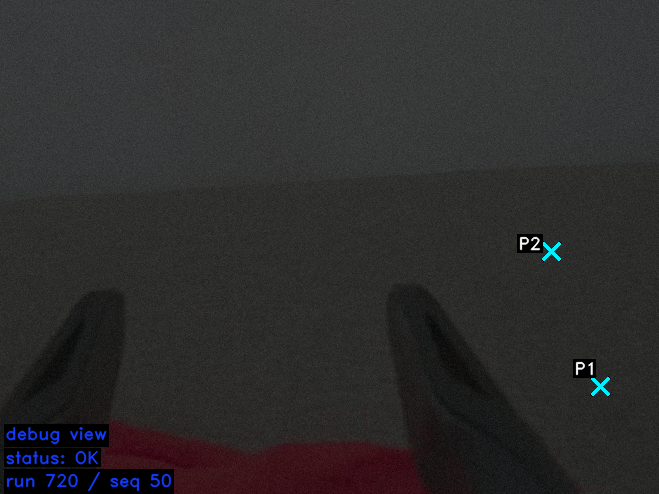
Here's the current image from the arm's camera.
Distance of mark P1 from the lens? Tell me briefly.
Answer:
Approximately 10.5 in.
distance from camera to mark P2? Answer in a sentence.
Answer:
It's roughly 13.9 in from the lens.
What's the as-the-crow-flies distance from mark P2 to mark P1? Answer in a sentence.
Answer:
I get 4.0 in.
